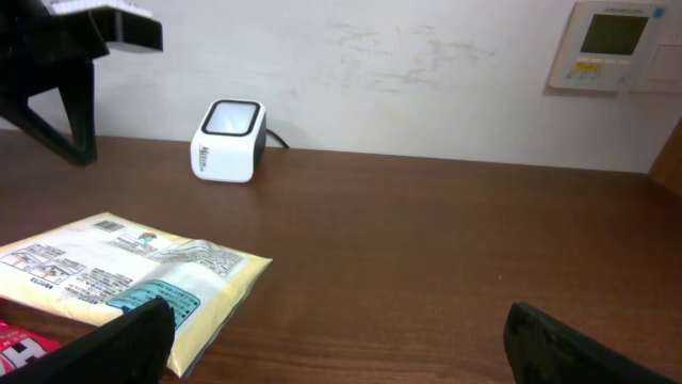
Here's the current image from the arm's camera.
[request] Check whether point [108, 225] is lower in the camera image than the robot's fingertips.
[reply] No.
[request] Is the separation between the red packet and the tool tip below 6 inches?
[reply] No.
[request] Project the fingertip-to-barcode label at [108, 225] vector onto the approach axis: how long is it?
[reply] The barcode label at [108, 225]: 9 inches.
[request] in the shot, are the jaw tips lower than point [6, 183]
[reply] Yes.
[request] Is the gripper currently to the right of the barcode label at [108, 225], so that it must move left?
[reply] Yes.
